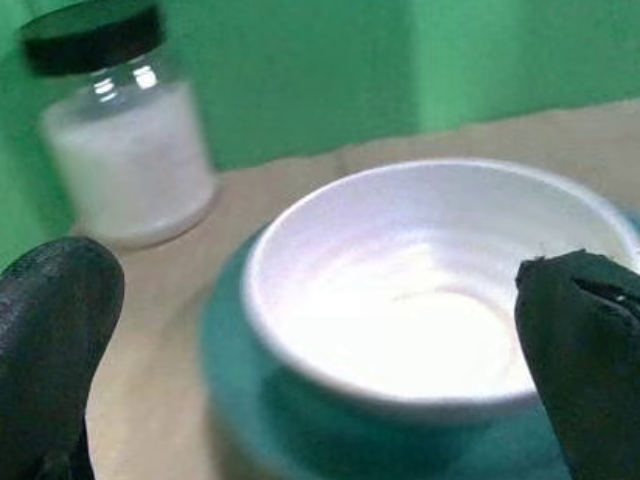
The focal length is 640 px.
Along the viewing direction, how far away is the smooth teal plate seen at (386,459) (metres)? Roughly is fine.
0.25 metres
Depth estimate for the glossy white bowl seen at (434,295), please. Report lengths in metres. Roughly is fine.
0.33 metres
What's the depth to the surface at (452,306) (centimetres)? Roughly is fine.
33 centimetres
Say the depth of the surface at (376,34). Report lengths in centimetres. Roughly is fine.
48 centimetres
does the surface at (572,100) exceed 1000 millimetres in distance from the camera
no
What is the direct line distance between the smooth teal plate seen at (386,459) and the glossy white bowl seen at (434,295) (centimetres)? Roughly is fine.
10 centimetres
